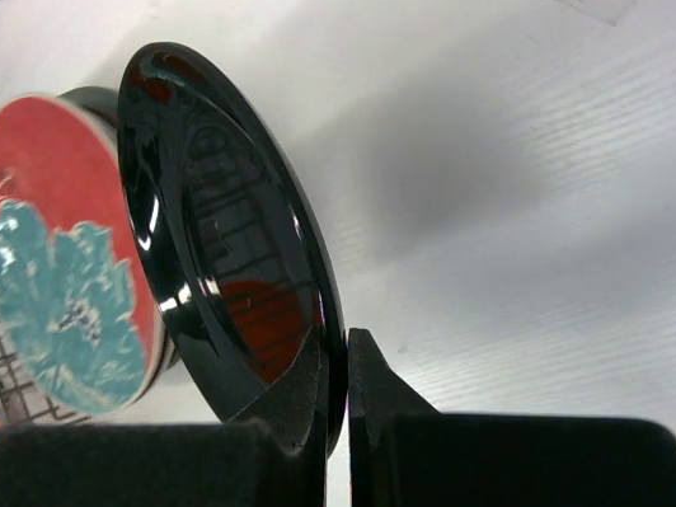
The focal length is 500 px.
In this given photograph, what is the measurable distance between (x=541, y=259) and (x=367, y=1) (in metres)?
0.167

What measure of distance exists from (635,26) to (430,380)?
0.206 m

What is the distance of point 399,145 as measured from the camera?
0.280 metres

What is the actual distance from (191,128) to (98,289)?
7.68 inches

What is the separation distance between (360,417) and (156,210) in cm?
16.3

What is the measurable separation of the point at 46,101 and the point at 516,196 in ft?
0.907

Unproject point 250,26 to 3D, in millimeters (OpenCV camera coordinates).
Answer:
(-55, -143, 317)

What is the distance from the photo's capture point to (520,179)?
9.84 inches

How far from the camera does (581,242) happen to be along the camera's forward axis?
24.1 centimetres

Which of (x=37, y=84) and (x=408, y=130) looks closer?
(x=408, y=130)

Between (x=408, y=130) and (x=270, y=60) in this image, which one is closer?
(x=408, y=130)

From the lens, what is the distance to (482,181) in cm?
26.0

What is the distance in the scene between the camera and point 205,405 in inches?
15.92

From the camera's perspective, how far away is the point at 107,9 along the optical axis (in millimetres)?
381

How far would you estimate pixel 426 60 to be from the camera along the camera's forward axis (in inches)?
10.38

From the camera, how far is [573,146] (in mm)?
235

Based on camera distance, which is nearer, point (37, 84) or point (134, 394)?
point (134, 394)

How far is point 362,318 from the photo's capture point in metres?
0.312

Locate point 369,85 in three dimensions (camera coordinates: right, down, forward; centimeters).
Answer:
(1.8, -9.4, 28.3)

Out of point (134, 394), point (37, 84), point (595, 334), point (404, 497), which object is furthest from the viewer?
point (37, 84)

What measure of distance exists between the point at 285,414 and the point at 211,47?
1.018 ft

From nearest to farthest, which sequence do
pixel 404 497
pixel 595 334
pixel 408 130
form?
pixel 404 497, pixel 595 334, pixel 408 130

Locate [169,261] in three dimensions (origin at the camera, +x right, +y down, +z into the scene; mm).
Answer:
(-75, 3, 222)
